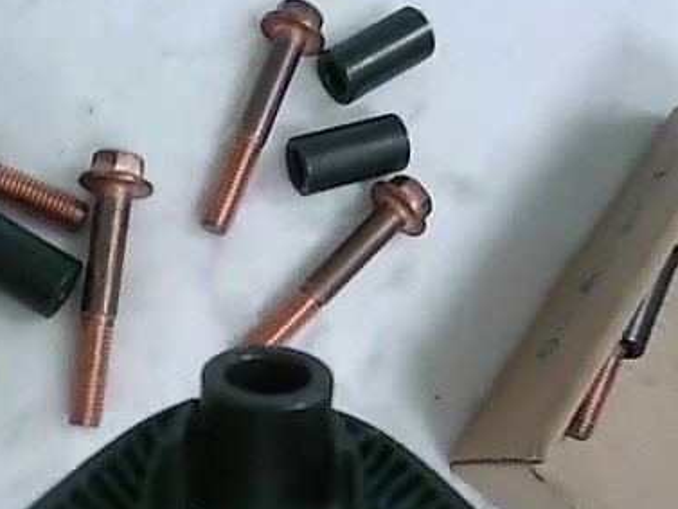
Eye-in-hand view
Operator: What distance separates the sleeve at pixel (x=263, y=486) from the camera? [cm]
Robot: 11.8 centimeters.
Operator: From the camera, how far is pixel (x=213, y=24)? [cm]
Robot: 25.8 centimeters.
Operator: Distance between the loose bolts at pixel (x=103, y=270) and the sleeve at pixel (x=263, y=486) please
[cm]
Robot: 11.8 centimeters.
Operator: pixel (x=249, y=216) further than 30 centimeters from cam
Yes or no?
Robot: No.
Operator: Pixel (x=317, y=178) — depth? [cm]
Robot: 23.7 centimeters.
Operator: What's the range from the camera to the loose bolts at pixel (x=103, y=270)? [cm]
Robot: 21.8 centimeters.
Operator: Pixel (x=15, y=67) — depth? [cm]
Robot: 23.6 centimeters.
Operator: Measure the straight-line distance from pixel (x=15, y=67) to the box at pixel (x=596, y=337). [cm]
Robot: 17.9 centimeters.
